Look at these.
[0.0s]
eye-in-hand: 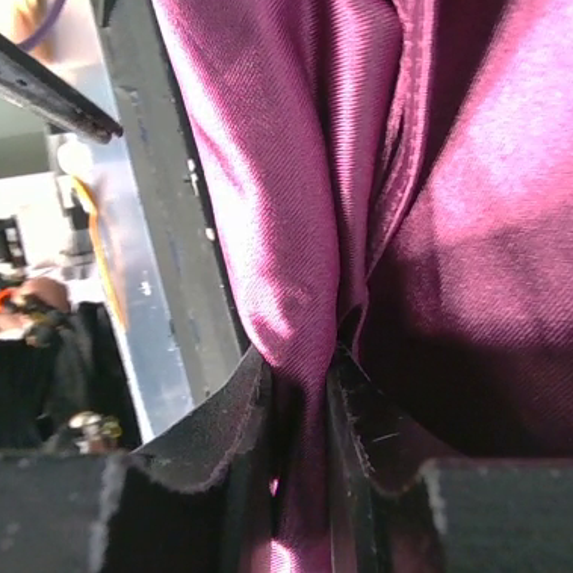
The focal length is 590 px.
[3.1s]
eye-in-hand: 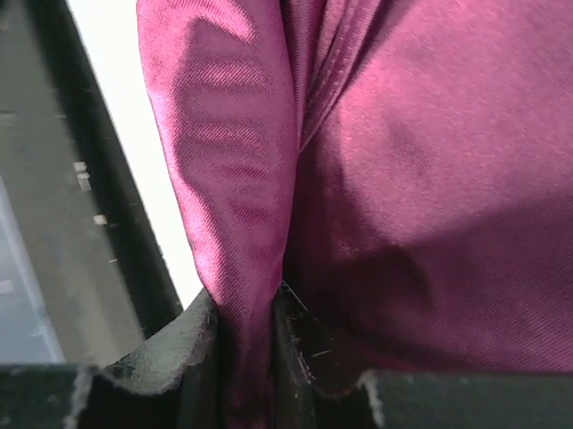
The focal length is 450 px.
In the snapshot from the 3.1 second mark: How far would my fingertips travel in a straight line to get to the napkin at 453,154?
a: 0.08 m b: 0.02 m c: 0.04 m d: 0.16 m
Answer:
a
